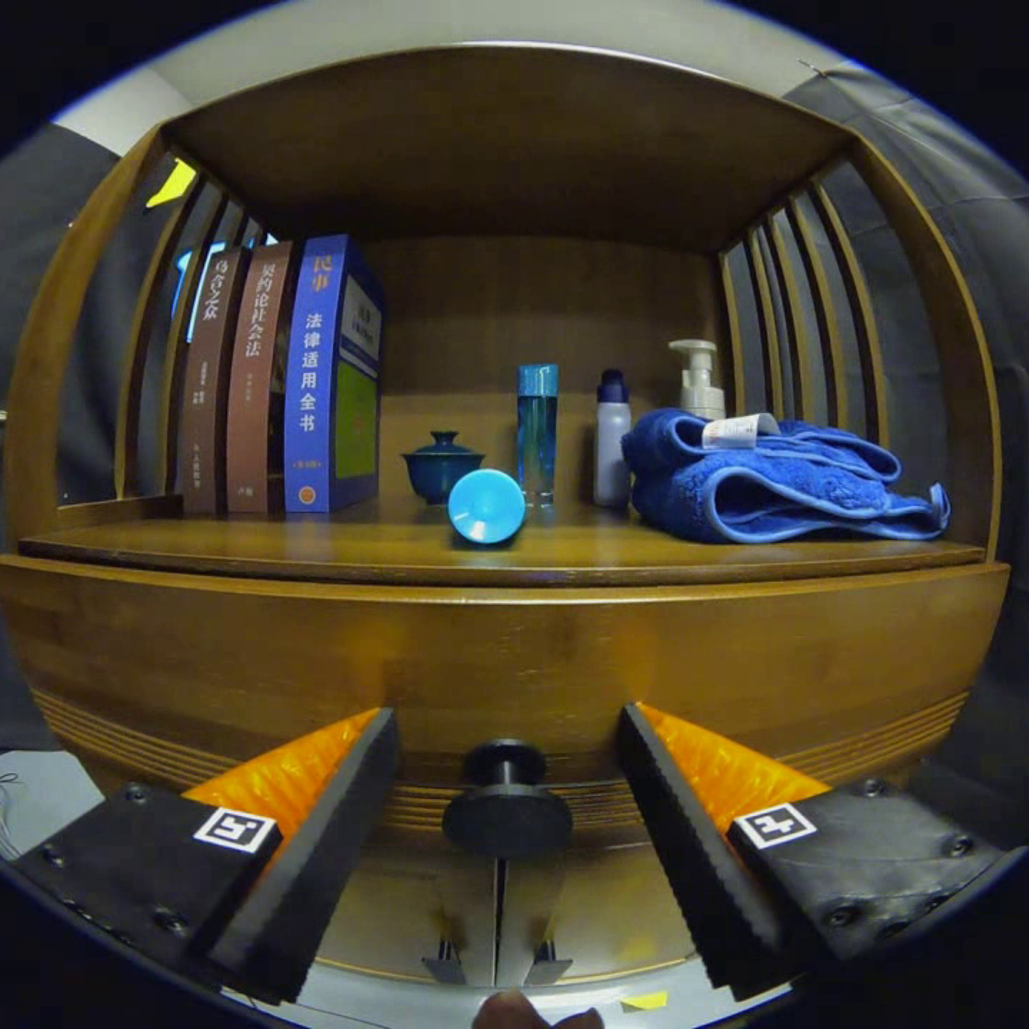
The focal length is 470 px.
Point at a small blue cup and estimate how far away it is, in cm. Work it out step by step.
Position in the image: (488, 505)
Opposite edges: (448, 506), (525, 506)
Size in the image = 525 - 448 = 77 px
Physical size ~ 3.2 cm
Distance = focal length * physical size / size in the image = 470 * 3.2 / 77 = 19.5 cm
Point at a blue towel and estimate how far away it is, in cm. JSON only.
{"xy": [792, 488], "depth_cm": 19.7}
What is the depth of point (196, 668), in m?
0.138
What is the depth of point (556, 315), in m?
0.474
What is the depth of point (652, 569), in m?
0.155
